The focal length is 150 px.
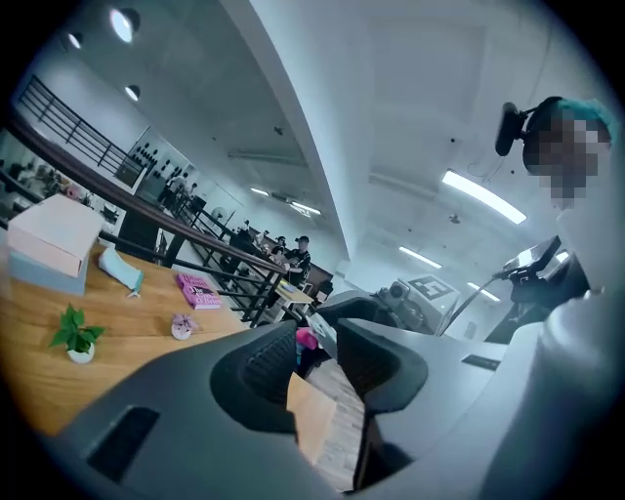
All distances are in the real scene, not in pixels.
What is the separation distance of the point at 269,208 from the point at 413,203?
4.712 metres

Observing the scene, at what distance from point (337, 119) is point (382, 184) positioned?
1.856 m

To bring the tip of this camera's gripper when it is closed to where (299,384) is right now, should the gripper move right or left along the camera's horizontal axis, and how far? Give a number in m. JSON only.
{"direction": "left", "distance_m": 0.065}

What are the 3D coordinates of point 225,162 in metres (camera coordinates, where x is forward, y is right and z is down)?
(4.796, -3.481, -3.381)

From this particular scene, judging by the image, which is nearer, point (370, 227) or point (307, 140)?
point (307, 140)

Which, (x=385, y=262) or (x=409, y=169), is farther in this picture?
(x=385, y=262)

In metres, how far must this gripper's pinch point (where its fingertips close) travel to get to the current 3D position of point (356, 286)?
5.142

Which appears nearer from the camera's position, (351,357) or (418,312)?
(351,357)

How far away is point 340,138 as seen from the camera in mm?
1445

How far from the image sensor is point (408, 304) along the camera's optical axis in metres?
0.170

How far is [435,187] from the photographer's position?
2179 millimetres

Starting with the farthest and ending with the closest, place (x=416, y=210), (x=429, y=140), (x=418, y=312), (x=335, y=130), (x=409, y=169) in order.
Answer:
(x=416, y=210)
(x=409, y=169)
(x=429, y=140)
(x=335, y=130)
(x=418, y=312)

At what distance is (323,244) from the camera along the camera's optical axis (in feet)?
17.904

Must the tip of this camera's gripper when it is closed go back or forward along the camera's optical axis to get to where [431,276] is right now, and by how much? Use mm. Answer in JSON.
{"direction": "forward", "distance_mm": 89}

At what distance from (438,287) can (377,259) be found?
16.891ft

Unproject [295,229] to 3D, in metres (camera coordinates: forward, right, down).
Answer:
(5.418, -0.684, -0.690)

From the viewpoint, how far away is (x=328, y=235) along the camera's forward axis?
17.950 feet

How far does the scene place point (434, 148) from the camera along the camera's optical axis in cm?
162.5

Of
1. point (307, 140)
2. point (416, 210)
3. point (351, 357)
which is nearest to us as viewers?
point (351, 357)

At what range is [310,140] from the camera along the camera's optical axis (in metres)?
1.137

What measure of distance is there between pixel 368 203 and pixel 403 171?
134.3cm

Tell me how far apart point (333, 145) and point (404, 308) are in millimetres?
1720

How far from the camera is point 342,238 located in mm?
3235

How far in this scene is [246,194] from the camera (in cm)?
537.5

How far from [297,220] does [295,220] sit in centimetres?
7.3

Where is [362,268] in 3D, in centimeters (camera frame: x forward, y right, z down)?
(496.5, 170.7, 68.5)

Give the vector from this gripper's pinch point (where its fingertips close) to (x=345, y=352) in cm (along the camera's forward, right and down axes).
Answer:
(-2.5, 1.3, 1.6)
